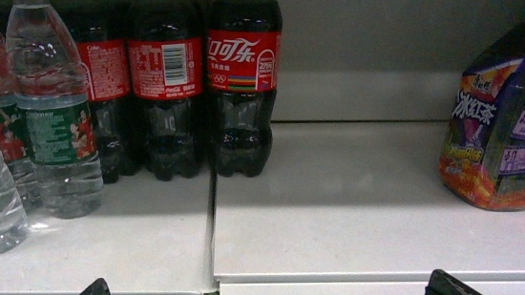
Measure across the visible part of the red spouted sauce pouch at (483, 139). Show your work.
Real span ~ 15.2 cm
Edge pixels: (483, 52), (483, 208)
Span in the image = 208 - 52 = 156 px
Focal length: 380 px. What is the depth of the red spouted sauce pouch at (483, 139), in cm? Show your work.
Depth = focal length * real span / span in the image = 380 * 15.2 / 156 = 37.0 cm
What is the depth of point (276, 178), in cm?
44.1
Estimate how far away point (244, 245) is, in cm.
32.8
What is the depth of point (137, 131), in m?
0.439
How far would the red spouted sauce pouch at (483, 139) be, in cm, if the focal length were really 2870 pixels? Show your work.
Depth = focal length * real span / span in the image = 2870 * 15.2 / 156 = 279.6 cm
